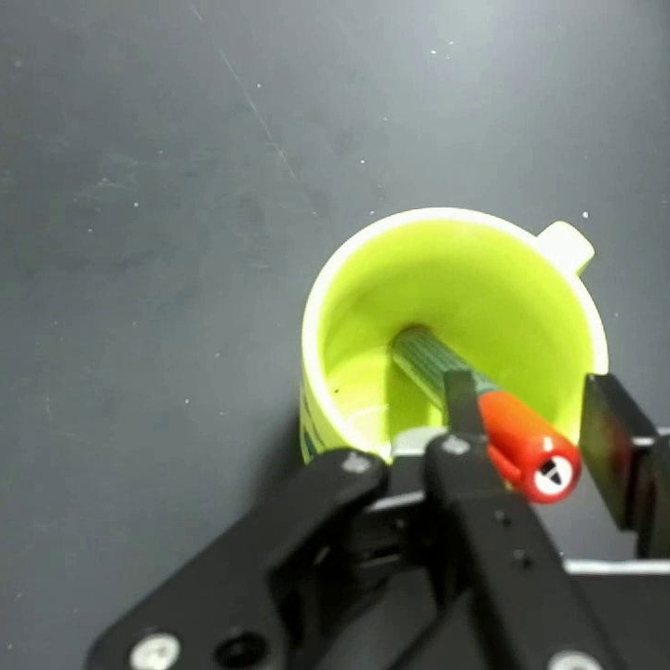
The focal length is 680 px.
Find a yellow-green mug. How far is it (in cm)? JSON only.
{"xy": [447, 271], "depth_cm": 22.7}
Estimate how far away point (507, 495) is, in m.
0.104
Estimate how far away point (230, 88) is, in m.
0.330
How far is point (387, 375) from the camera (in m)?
0.276
